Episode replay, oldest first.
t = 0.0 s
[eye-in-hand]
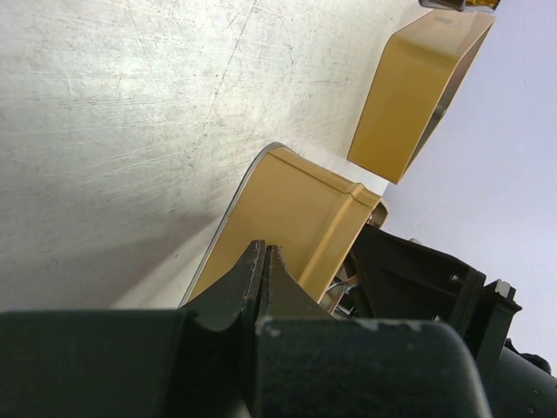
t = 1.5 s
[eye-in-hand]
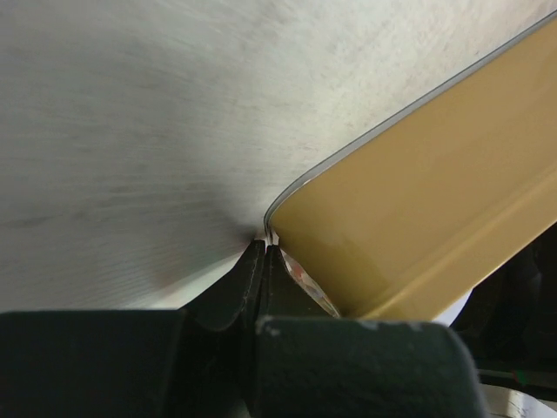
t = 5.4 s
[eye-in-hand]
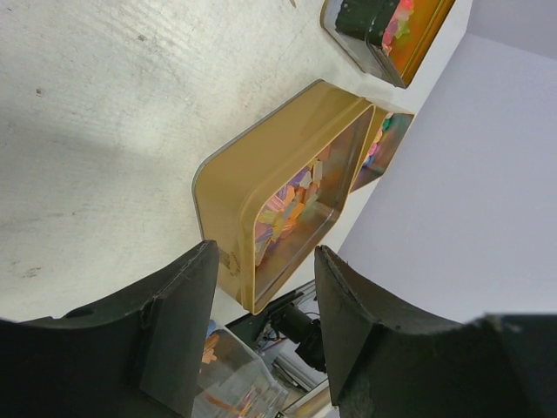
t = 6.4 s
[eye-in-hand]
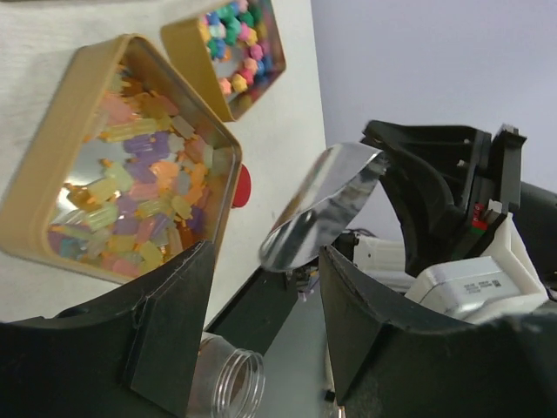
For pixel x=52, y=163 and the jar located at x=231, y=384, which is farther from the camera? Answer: The jar located at x=231, y=384
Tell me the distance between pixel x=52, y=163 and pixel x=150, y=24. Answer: About 19.8cm
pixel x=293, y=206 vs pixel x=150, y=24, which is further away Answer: Pixel x=150, y=24
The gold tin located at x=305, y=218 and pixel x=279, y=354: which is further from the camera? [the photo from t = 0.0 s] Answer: The gold tin located at x=305, y=218
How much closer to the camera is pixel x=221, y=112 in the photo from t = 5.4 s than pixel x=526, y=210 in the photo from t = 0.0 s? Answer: 48.5cm
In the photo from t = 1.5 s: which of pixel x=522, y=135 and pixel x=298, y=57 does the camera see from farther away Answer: Pixel x=522, y=135
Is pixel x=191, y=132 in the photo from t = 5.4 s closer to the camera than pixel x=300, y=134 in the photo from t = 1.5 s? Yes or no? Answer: No
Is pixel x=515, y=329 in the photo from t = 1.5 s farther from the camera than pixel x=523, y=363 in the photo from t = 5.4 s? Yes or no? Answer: Yes
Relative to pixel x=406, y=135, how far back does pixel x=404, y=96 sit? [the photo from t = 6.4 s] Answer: About 53.5cm
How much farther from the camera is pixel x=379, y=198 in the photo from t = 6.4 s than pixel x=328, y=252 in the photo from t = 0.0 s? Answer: 78.9cm
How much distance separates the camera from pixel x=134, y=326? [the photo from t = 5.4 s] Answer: About 6.8cm
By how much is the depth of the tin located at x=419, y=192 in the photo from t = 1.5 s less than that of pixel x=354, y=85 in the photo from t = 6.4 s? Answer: 72.1cm
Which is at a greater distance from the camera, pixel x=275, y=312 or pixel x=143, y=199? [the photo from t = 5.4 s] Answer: Pixel x=275, y=312
